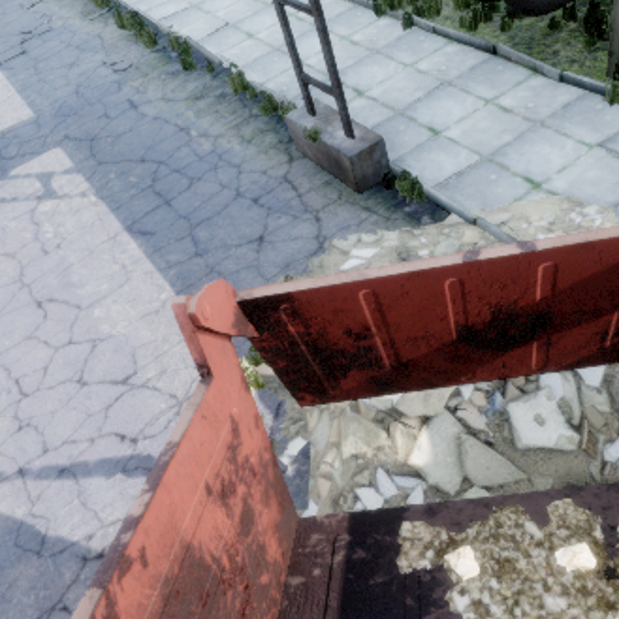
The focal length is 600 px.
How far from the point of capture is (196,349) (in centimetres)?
298

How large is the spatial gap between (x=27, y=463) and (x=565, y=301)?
606 cm

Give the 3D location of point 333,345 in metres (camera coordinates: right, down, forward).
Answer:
(0.17, 0.24, 3.76)

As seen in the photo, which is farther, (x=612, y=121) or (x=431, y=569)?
(x=612, y=121)

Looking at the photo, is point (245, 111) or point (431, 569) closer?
point (431, 569)

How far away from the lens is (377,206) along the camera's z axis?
27.2 feet

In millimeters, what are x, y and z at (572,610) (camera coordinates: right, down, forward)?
(1311, 1498, 2715)

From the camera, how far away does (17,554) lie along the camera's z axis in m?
6.12

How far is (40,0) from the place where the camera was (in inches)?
731

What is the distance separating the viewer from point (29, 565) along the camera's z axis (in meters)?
5.99

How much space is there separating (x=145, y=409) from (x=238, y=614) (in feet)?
14.6

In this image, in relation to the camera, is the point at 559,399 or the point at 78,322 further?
the point at 78,322

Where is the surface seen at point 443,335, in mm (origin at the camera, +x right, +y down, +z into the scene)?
(842, 175, 3665)

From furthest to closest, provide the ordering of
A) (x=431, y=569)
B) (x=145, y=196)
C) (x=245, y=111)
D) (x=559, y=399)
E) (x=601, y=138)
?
(x=245, y=111) → (x=145, y=196) → (x=601, y=138) → (x=559, y=399) → (x=431, y=569)

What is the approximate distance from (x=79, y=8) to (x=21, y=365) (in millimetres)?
12816

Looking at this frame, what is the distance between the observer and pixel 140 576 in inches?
83.2

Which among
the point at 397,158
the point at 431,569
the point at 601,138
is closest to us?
the point at 431,569

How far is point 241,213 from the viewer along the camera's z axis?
9070mm

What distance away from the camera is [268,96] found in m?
10.9

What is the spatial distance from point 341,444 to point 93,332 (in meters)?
4.26

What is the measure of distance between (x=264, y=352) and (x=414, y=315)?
39.1 inches

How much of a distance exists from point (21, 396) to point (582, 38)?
9.78 meters

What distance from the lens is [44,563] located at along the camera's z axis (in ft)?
19.5
